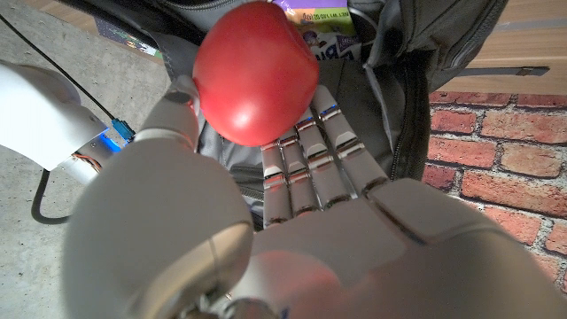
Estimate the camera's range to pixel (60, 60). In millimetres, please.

589 millimetres.

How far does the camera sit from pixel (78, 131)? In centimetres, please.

22.1 centimetres.

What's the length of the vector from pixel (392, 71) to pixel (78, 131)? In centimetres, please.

34.1 centimetres.

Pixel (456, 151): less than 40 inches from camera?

Yes.

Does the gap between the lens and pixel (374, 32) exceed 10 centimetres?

Yes.

